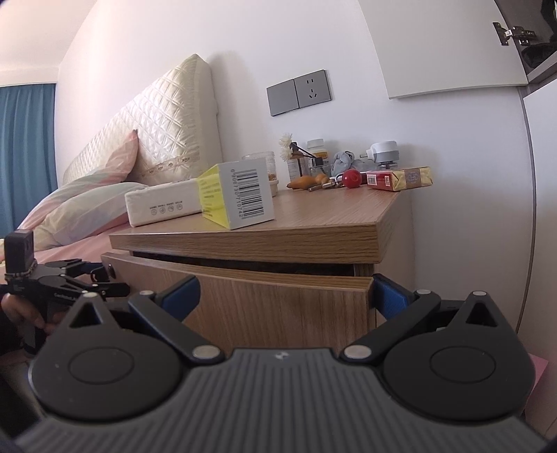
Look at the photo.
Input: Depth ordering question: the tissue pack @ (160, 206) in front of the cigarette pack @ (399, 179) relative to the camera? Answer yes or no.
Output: no
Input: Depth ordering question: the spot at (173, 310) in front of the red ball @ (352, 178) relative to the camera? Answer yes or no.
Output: yes
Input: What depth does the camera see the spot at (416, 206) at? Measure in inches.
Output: 21 inches
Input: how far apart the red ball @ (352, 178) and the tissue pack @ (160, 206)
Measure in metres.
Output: 0.30 metres
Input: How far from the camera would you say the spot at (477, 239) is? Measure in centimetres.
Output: 46 centimetres
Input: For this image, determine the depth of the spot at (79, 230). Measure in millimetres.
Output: 446 millimetres
